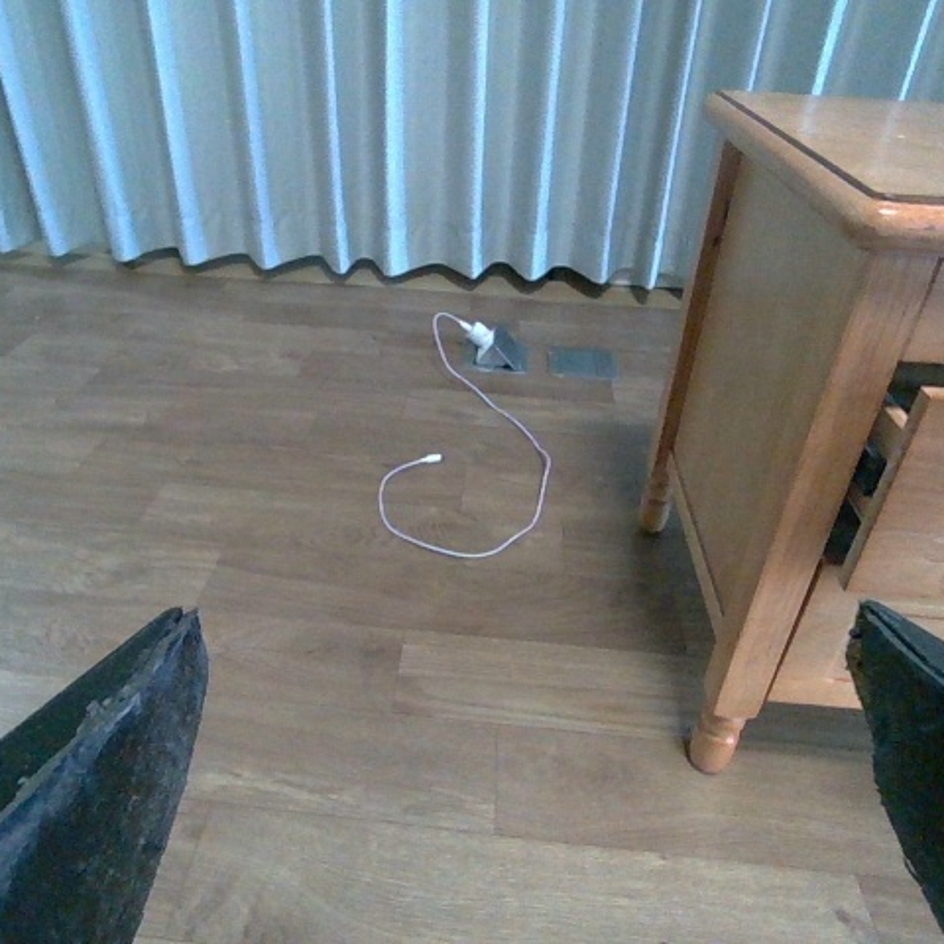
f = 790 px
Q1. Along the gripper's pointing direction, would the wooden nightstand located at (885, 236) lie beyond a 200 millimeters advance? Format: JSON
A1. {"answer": true}

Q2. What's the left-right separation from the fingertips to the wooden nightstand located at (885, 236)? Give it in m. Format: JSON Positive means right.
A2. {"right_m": 0.226}

